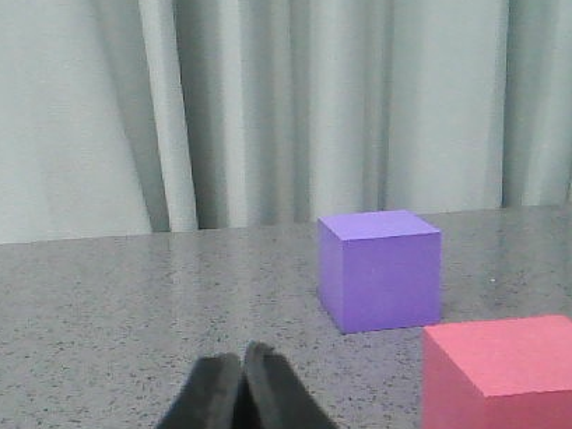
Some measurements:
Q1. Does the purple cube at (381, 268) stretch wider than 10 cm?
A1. No.

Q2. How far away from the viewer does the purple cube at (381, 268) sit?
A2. 40.8 cm.

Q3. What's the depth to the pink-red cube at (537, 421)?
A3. 22.8 cm.

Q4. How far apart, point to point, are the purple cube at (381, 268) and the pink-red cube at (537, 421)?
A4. 18.6 cm.

